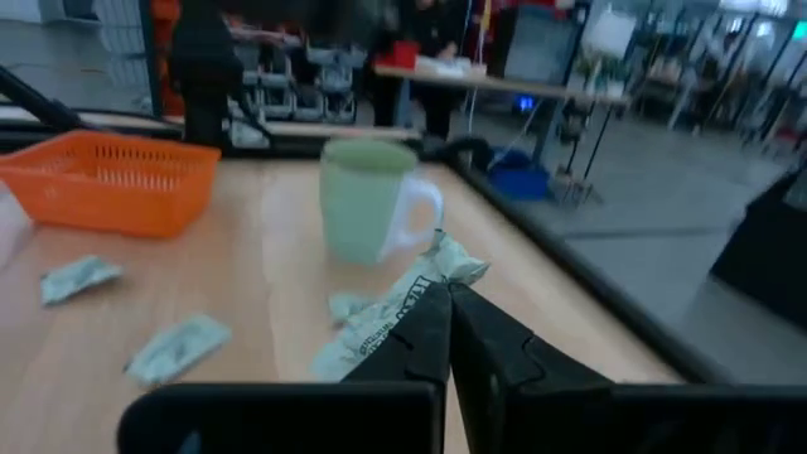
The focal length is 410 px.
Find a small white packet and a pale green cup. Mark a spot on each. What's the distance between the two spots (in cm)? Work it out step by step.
Small white packet: pixel (183, 344), depth ≈ 27.3 cm
Pale green cup: pixel (371, 187), depth ≈ 33.4 cm
Difference in the image plane ≈ 16.5 cm
Depth difference = 33.4 - 27.3 = 6.1 cm
Distance = √(difference in the image plane² + depth difference²) = √(16.5² + 6.1²) = 17.6 cm
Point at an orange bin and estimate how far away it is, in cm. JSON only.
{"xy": [91, 180], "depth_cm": 34.4}
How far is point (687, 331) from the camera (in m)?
1.777
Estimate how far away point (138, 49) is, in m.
2.148
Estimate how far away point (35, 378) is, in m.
0.238
